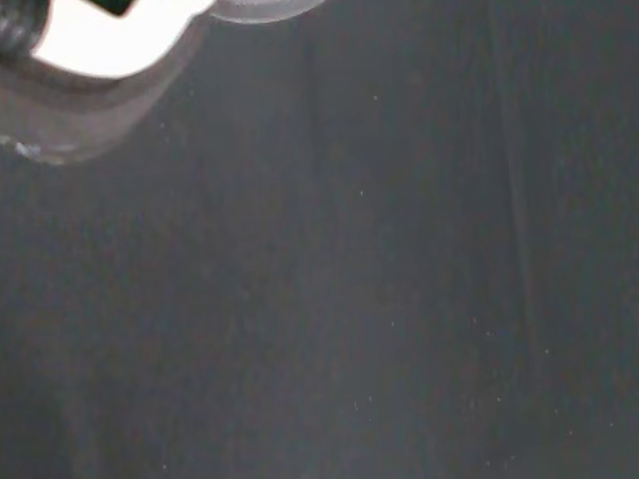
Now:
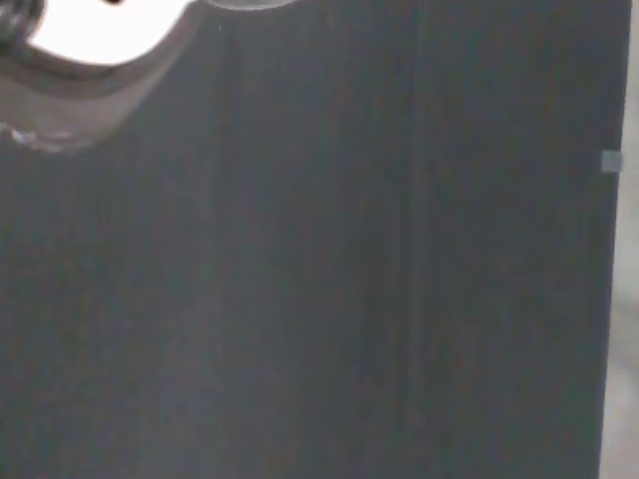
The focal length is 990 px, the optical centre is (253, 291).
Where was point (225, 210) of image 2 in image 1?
[321, 171]
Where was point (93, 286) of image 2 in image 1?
[209, 263]
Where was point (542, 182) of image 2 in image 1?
[636, 96]
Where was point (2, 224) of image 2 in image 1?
[116, 216]
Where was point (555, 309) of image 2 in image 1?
out of view
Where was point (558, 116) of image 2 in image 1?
out of view
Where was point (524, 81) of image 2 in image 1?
out of view
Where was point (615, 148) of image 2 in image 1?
out of view
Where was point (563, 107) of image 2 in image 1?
out of view
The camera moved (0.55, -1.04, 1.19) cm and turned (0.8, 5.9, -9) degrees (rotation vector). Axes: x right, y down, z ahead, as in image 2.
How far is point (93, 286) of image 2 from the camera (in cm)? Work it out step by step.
Match in image 1: (209, 263)
Lens distortion: small
With the camera's turn undone = (209, 263) rotated by (-0.8, -5.9, 9) degrees = (110, 262)
Disparity in y = 262 - 286 = -24 px
Pixels from centre = 262 - 291 = -29 px
Depth = (focal length * move down - pixels from centre * move ahead) / disparity = (990 * (-1.04) - (-29) * 1.19) / (-24) = (-1029.6 - (-34.51)) / (-24) = -995.09 / (-24) = 41.5 cm
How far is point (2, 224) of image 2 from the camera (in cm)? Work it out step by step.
Match in image 1: (116, 216)
Lens distortion: small
With the camera's turn undone = (116, 216) rotated by (-0.8, -5.9, 9) degrees = (24, 200)
Disparity in y = 200 - 224 = -24 px
Pixels from centre = 200 - 291 = -91 px
Depth = (focal length * move down - pixels from centre * move ahead) / disparity = (990 * (-1.04) - (-91) * 1.19) / (-24) = (-1029.6 - (-108.29)) / (-24) = -921.31 / (-24) = 38.4 cm
